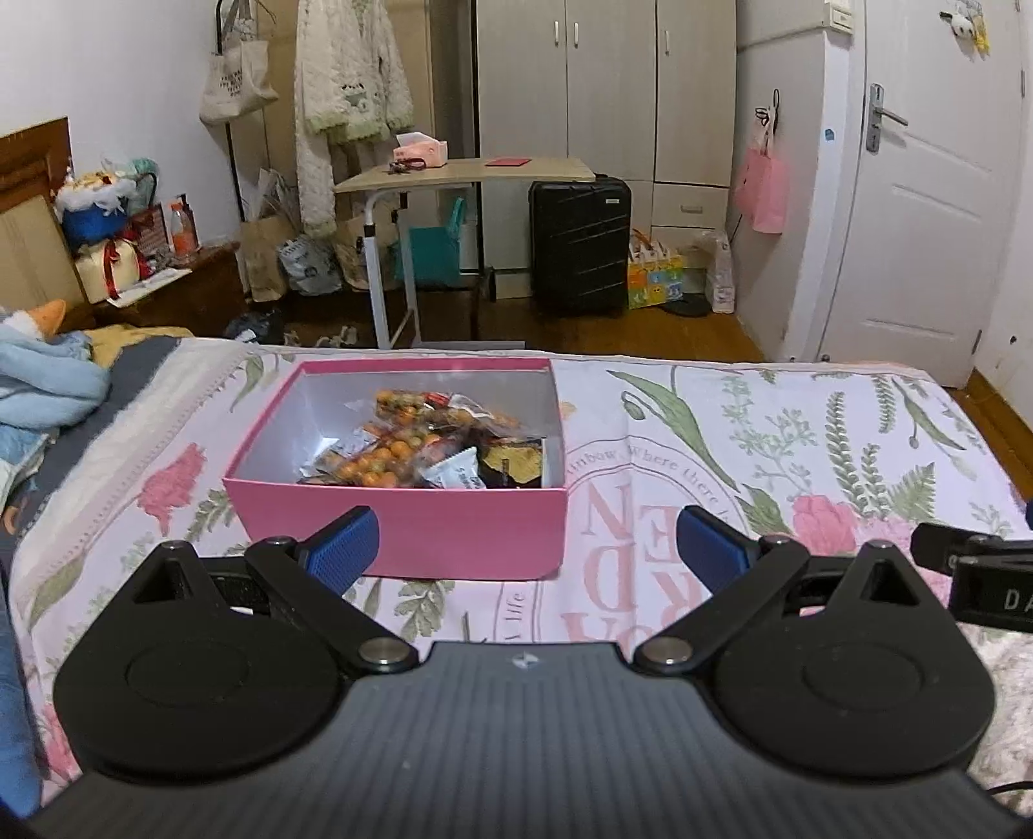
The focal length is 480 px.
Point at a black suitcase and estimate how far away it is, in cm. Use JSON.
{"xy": [579, 222], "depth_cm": 160.3}
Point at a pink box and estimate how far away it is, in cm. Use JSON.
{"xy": [436, 534], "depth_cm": 35.8}
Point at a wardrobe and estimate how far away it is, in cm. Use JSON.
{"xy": [622, 86], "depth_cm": 150.9}
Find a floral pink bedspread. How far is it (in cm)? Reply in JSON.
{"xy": [837, 458], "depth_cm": 49.4}
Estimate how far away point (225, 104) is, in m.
1.260
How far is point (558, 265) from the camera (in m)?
1.701
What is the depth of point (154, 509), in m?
0.453
